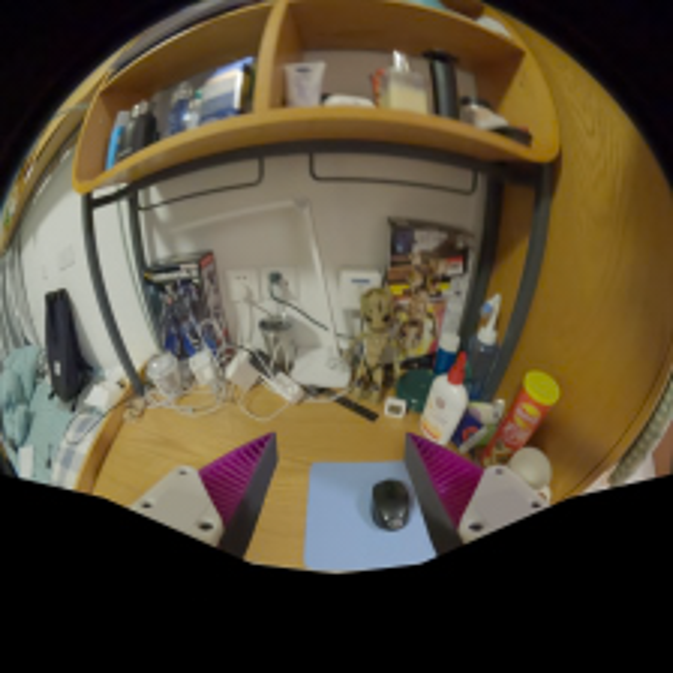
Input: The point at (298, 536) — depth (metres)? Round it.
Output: 0.32 metres
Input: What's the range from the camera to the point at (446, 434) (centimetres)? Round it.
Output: 44 centimetres
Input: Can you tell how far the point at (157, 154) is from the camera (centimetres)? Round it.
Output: 23 centimetres
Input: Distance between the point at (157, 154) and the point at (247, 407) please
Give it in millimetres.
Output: 535 millimetres
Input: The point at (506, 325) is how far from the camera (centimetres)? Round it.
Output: 48 centimetres
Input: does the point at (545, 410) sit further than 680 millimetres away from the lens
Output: no
